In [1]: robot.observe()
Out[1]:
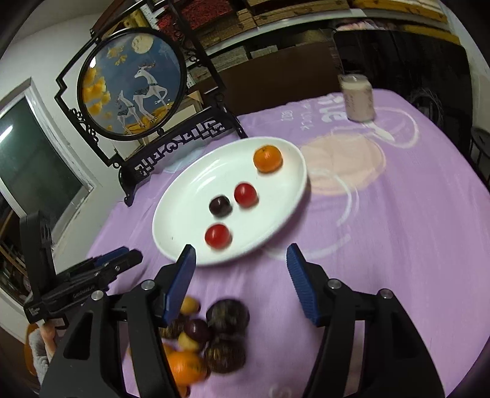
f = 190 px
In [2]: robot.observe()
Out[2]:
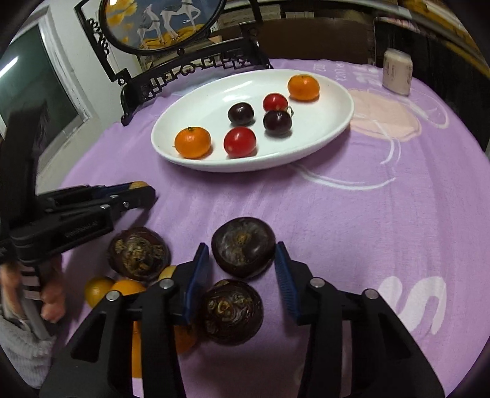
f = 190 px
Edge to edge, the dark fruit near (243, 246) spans 4.1 centimeters.
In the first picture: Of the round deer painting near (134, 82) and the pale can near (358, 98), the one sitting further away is the round deer painting.
